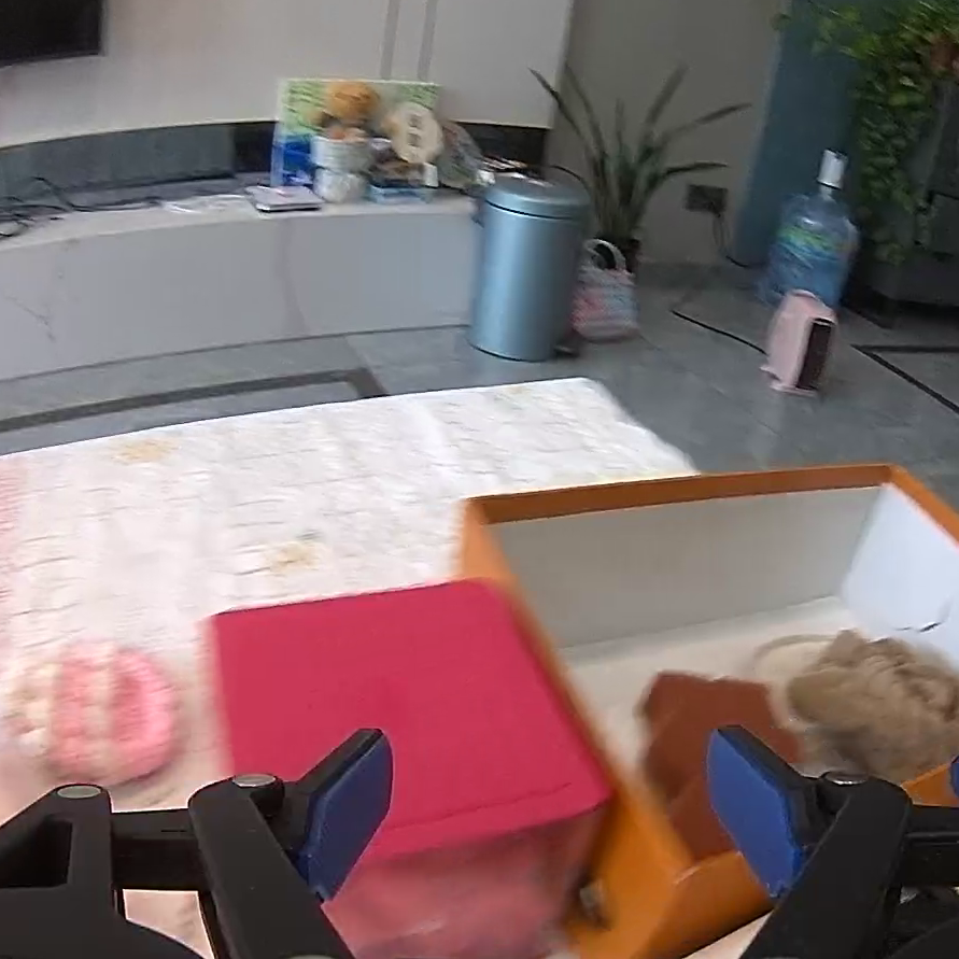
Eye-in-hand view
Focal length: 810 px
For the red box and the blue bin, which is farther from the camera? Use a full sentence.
From the camera's viewpoint, the farther of the red box and the blue bin is the blue bin.
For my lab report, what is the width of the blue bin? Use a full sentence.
To fit around the blue bin, the fingers should spread 9 inches.
